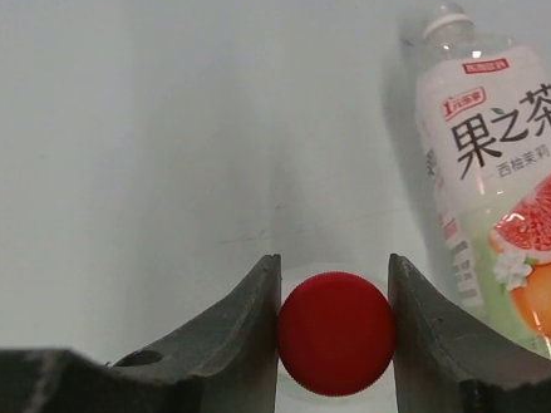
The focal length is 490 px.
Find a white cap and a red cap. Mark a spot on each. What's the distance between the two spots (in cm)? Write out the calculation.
White cap: at (451, 11), depth ≈ 30.1 cm
Red cap: at (337, 316), depth ≈ 12.3 cm
Difference in the image plane ≈ 16.5 cm
Depth difference = 30.1 - 12.3 = 17.8 cm
Distance = √(difference in the image plane² + depth difference²) = √(16.5² + 17.8²) = 24.3 cm
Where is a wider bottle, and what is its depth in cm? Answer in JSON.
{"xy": [540, 269], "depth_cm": 23.4}
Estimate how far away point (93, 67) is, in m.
0.35
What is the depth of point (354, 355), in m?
0.12
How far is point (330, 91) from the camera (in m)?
0.35
